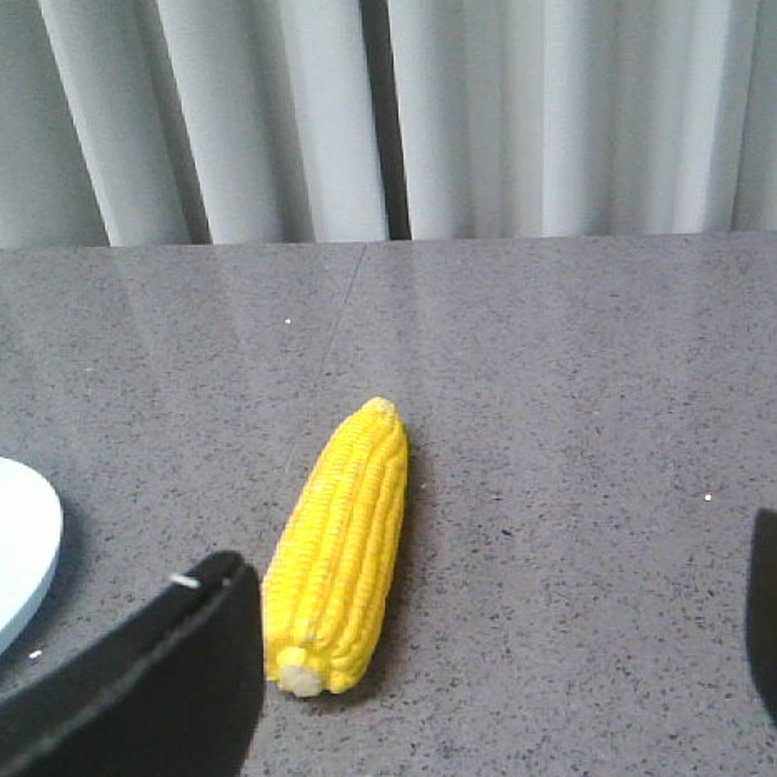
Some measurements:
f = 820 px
1. The corn stays put; if you carried the plate seen at (x=10, y=506) there, would you move it right or left across the image?
Right
2. Hey, quick question: would the corn be narrow enough for the gripper if the fingers open to 2 centimetres? True or false?
False
